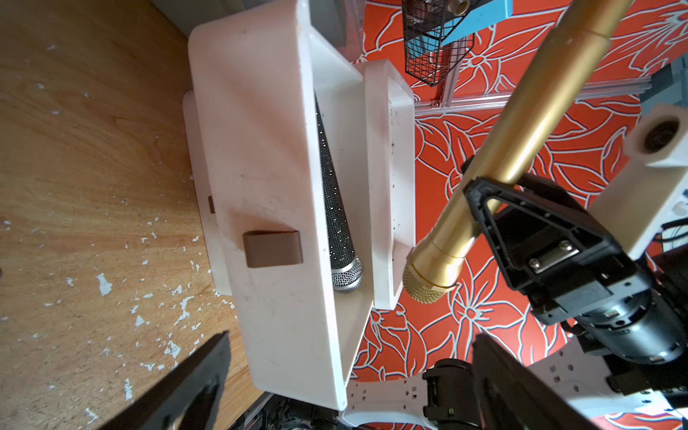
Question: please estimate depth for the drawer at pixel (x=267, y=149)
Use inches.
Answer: 5.6 inches

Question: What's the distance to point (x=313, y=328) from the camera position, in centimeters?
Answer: 16.4 centimeters

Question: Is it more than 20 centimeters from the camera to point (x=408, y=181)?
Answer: Yes

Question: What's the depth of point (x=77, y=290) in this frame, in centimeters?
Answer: 20.3 centimeters

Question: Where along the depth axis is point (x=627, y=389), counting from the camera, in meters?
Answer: 0.206 meters

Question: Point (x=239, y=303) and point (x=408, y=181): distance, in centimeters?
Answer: 33.7 centimeters

